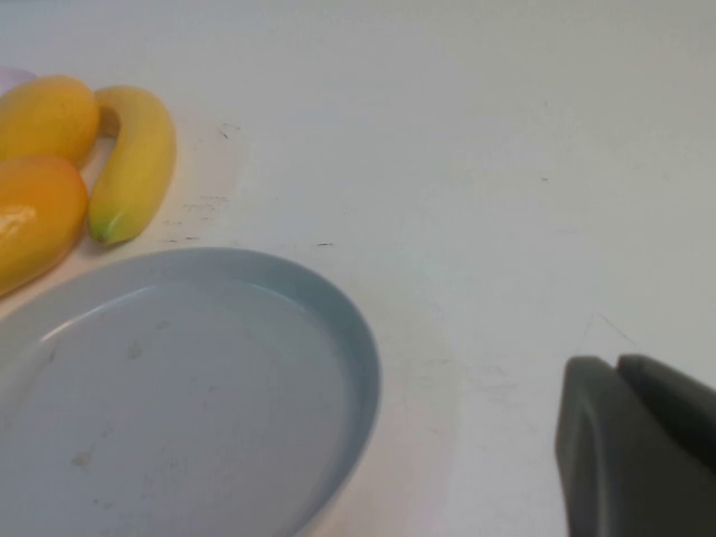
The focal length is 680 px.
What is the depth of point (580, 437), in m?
0.090
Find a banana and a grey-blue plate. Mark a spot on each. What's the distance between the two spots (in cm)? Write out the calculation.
Banana: pixel (138, 162), depth ≈ 37.5 cm
Grey-blue plate: pixel (364, 370), depth ≈ 27.7 cm
Gap across the image ≈ 16.0 cm
Depth gap = 37.5 − 27.7 = 9.8 cm
Total distance = √(gap across the image² + depth gap²) = √(16.0² + 9.8²) = 18.8 cm
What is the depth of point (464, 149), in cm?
41.3
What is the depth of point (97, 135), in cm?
42.8
